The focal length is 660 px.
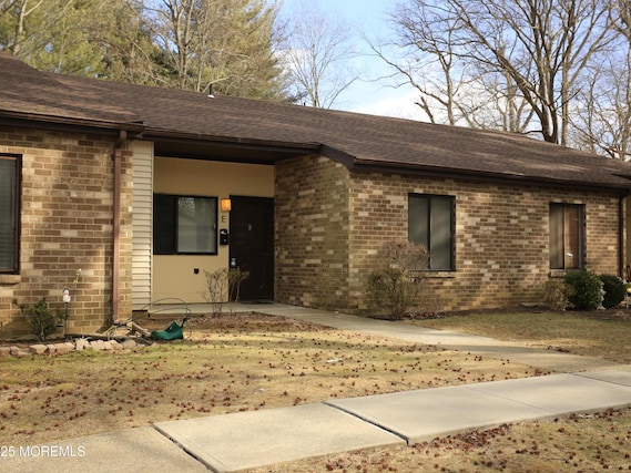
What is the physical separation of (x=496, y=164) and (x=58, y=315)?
10247mm

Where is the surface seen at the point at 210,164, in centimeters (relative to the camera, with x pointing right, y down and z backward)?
(-237, -162, -1494)

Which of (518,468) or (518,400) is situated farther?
(518,400)

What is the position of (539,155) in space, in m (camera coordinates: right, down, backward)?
(6.31, -2.28, -18.51)

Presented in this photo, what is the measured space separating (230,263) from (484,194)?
5890 mm

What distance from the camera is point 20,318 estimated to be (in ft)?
30.3

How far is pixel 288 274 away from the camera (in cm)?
1474

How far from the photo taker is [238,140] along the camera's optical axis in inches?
500

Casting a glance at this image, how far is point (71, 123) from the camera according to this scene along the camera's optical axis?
9.47 m

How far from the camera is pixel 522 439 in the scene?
487 cm

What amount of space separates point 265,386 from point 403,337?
4.11 meters

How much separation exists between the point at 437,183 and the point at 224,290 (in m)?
5.11

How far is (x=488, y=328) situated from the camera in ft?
37.6

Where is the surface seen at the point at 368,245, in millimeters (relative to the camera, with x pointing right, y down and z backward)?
(1041, 173, -12918)

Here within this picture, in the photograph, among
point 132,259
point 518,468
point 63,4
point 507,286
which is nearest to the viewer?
point 518,468

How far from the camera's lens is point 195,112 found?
14.3 meters

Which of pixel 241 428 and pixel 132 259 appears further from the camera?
pixel 132 259

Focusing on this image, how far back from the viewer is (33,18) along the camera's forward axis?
1017 inches

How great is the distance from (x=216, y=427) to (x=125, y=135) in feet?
19.8

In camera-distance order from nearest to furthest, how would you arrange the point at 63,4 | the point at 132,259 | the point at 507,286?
the point at 132,259
the point at 507,286
the point at 63,4

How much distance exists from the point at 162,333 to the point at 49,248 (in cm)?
203

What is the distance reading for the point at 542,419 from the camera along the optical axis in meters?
5.44

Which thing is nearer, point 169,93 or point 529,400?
point 529,400
